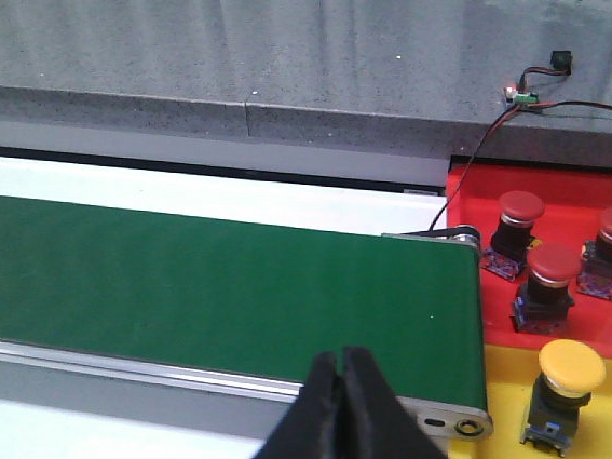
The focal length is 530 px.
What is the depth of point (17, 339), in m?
0.342
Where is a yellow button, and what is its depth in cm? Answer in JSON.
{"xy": [569, 362], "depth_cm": 32.1}
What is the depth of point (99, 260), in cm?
40.1
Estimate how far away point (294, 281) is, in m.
0.385
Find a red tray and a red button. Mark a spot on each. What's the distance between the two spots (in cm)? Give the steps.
Red tray: at (573, 194), depth ≈ 56.8 cm
Red button: at (524, 205), depth ≈ 44.6 cm
Offset in the image plane ≈ 9.7 cm
Depth offset = 56.8 - 44.6 = 12.2 cm
Total distance = √(offset in the image plane² + depth offset²) = √(9.7² + 12.2²) = 15.6 cm
